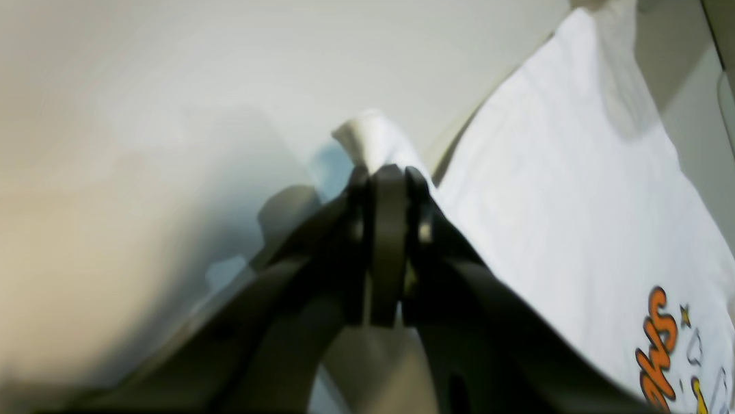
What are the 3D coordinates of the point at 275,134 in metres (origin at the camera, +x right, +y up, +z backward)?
(-0.039, 0.031, -0.162)

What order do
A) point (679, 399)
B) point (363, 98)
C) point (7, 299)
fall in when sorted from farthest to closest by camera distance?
point (679, 399), point (363, 98), point (7, 299)

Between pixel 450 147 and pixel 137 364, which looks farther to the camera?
pixel 450 147

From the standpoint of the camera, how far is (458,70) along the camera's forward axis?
0.21 meters

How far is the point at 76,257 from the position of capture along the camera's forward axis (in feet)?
0.42

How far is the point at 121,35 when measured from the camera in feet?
0.46

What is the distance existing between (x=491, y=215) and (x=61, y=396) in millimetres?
196

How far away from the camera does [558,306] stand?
0.23 m

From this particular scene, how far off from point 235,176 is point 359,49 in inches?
3.48

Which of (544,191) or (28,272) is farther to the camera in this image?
(544,191)

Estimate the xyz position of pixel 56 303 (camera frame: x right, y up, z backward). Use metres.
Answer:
(-0.099, -0.031, -0.122)

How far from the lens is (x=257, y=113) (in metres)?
0.16

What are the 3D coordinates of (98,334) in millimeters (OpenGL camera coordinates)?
(-89, -42, -127)

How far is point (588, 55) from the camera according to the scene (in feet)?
0.91

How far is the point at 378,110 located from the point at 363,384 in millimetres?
130

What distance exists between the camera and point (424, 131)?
197mm

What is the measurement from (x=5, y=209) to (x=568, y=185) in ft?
0.92

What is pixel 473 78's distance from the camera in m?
0.22

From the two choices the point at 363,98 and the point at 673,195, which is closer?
the point at 363,98

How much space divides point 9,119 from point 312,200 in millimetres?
102

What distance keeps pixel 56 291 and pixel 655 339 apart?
0.38 meters

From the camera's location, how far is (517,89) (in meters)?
0.23

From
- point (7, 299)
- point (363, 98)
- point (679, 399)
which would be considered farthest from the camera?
point (679, 399)
